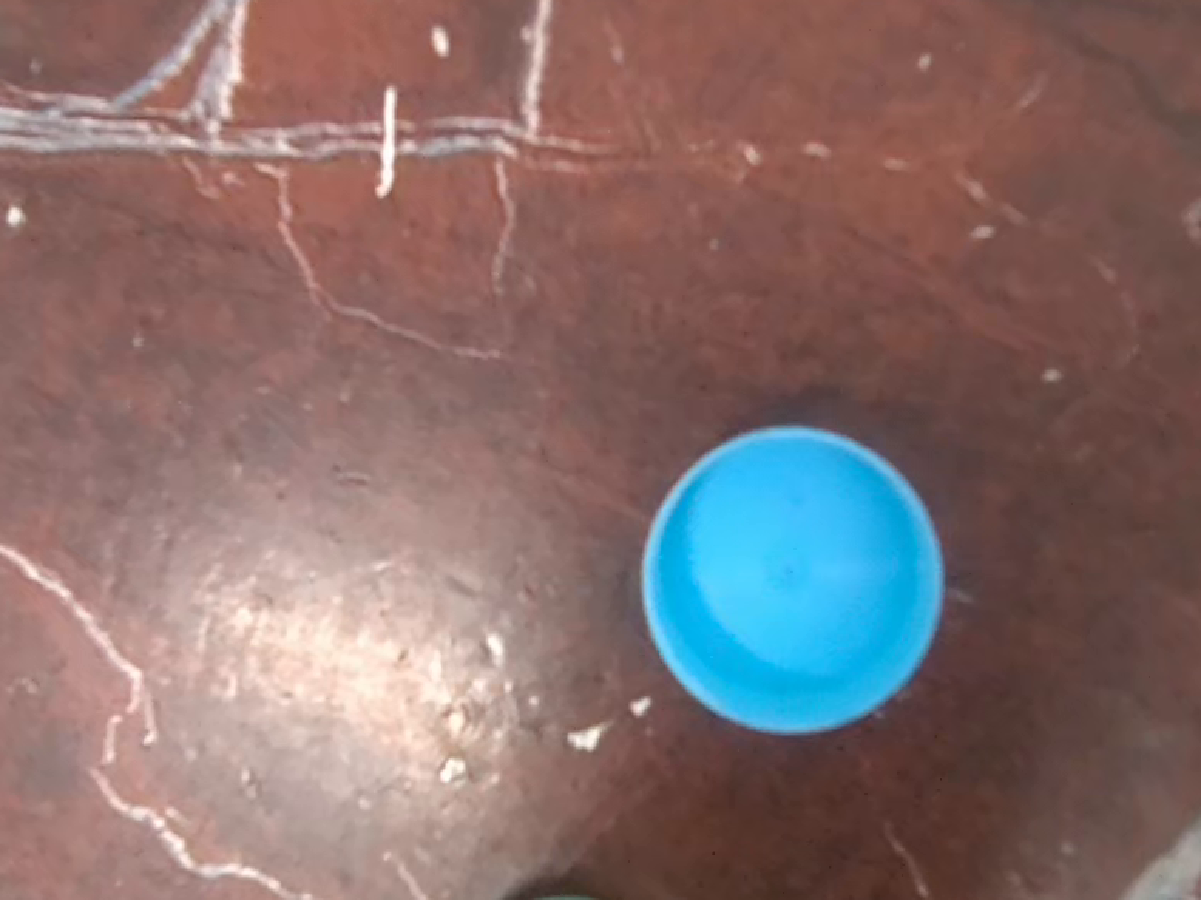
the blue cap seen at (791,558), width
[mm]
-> 27 mm
